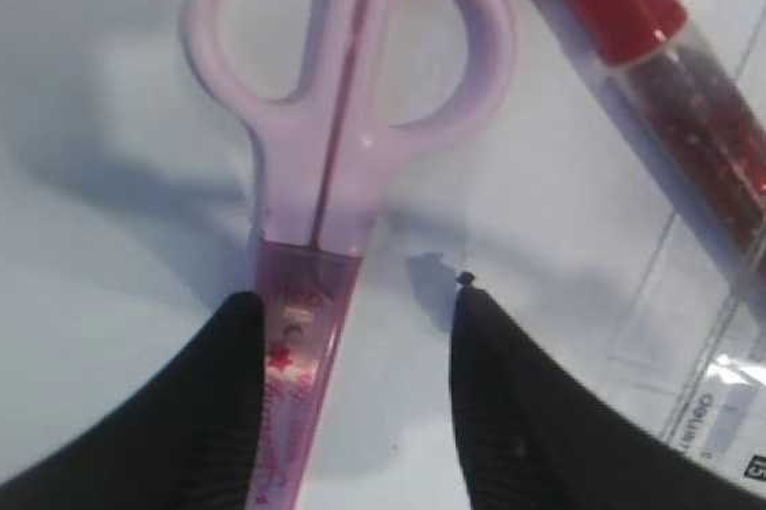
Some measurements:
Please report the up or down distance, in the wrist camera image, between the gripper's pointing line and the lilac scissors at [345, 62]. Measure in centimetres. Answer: Up by 4.8 centimetres
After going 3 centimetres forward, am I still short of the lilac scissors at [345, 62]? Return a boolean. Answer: False
